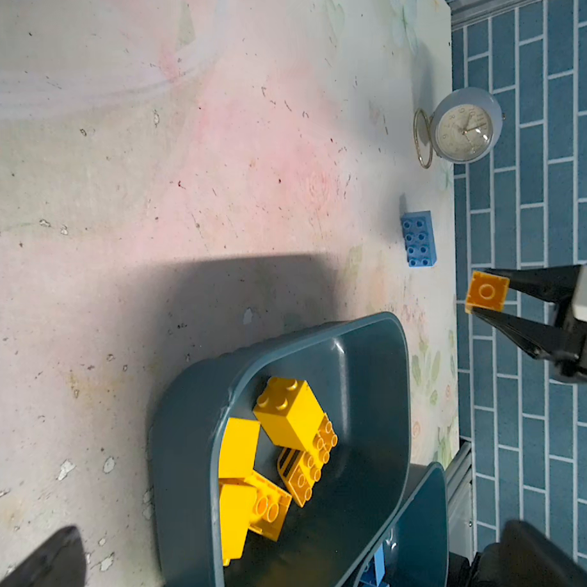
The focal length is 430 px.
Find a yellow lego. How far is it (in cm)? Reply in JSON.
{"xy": [287, 406], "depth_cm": 30.4}
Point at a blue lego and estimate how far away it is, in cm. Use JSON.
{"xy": [415, 221], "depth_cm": 54.1}
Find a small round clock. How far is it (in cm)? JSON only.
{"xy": [458, 134], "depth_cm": 58.2}
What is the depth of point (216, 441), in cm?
20.1
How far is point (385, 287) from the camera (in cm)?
51.5
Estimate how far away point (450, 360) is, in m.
0.753
